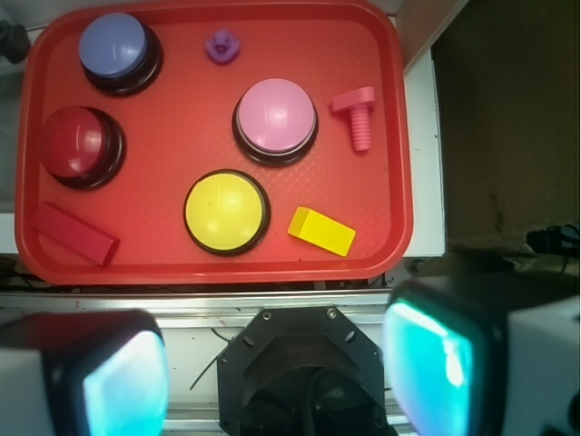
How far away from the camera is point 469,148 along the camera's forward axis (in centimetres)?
31.3

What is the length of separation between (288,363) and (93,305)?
0.206 meters

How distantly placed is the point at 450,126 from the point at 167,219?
317 mm

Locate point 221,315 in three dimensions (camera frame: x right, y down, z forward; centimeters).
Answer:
(-5.2, 9.0, 28.9)

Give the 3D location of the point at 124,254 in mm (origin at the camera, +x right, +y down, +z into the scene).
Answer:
(-152, 33, 297)

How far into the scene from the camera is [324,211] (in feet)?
1.007

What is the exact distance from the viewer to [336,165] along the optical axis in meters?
0.310

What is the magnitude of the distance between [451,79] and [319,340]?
0.311 meters

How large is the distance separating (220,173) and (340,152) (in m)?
0.127

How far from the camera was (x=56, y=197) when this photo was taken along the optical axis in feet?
0.978

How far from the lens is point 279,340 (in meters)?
0.261

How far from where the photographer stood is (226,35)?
0.292 meters

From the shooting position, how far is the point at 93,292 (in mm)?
296

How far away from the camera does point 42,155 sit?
27.2cm

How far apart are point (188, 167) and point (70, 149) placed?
4.31 inches

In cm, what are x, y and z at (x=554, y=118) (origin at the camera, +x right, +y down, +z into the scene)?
(23.3, -8.7, 22.5)

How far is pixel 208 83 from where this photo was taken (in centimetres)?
31.1

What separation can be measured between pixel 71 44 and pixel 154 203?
0.210 meters
